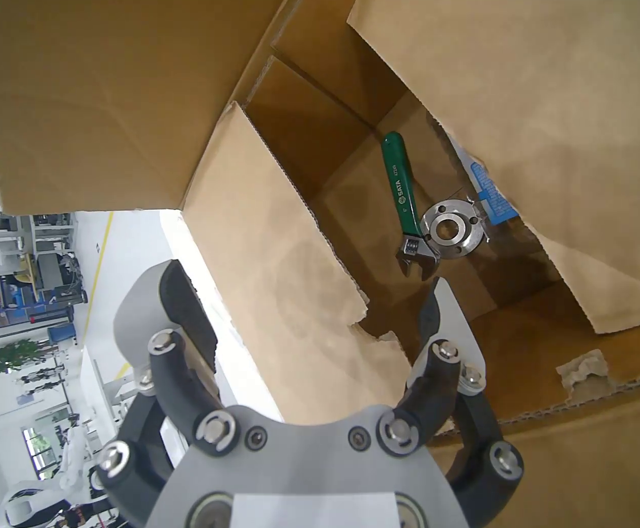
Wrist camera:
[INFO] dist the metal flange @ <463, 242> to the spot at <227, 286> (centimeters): 22
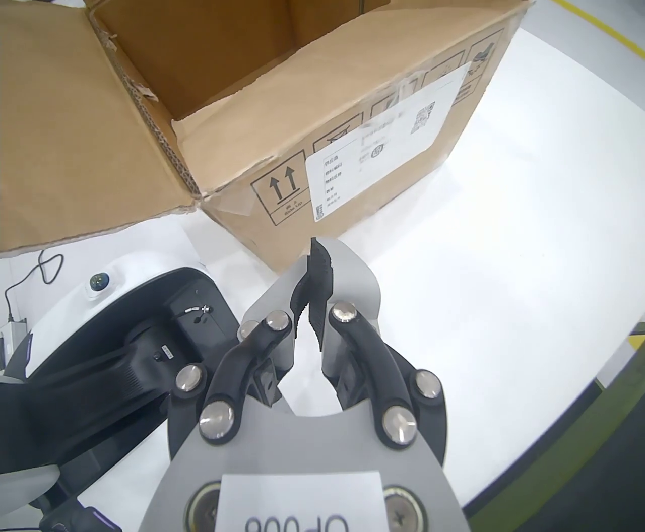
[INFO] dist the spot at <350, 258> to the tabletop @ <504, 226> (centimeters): 23
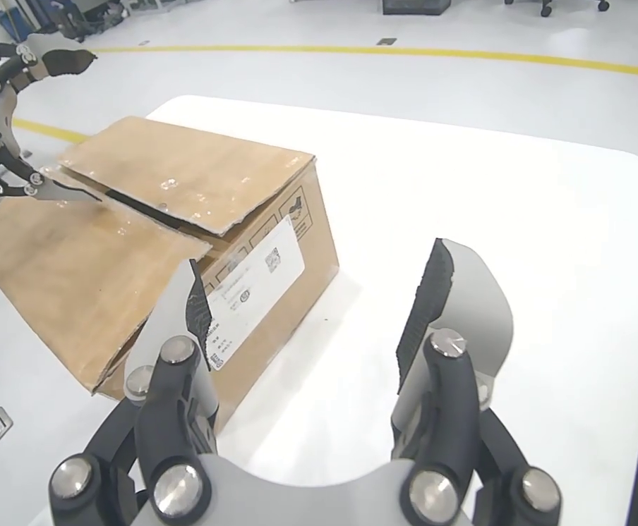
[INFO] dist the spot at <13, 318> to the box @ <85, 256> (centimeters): 148
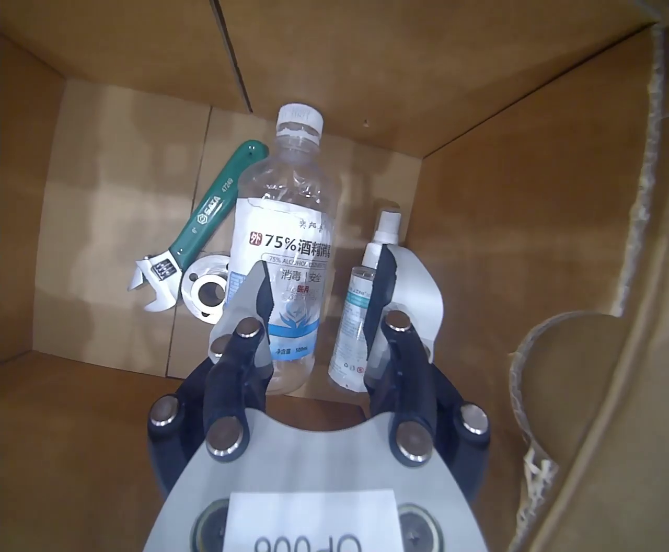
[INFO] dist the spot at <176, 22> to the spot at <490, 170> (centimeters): 16
